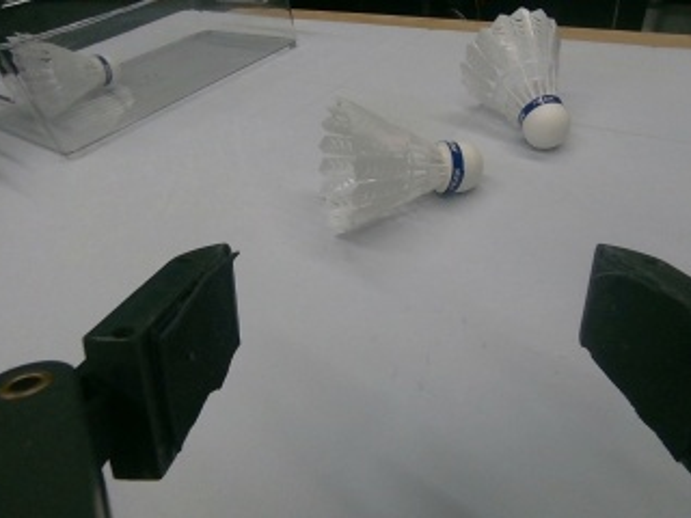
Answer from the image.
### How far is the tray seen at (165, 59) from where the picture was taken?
36.7 centimetres

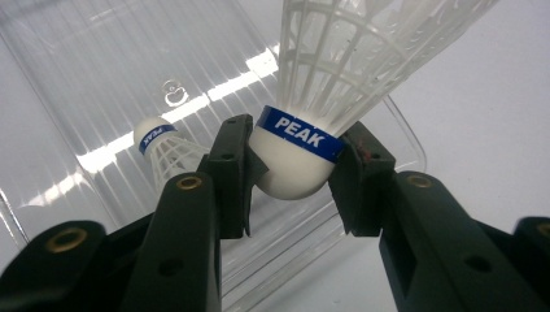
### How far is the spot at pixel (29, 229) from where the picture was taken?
17.3 centimetres

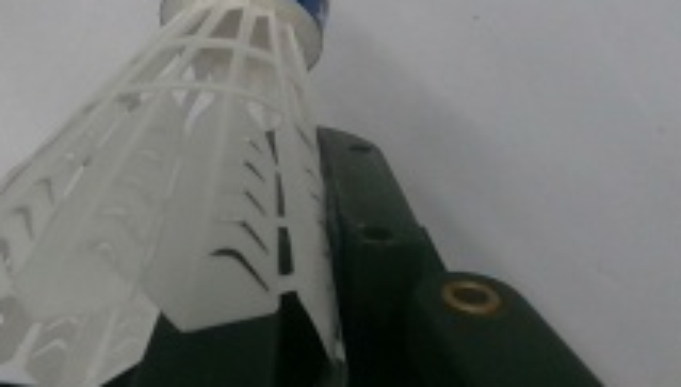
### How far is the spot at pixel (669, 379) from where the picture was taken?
14.3 centimetres

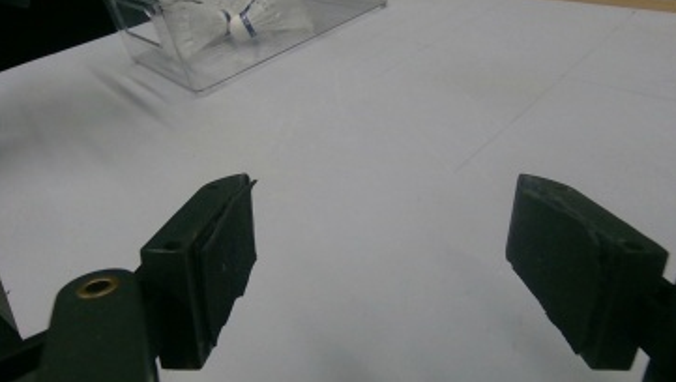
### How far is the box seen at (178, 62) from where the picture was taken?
33.8 centimetres

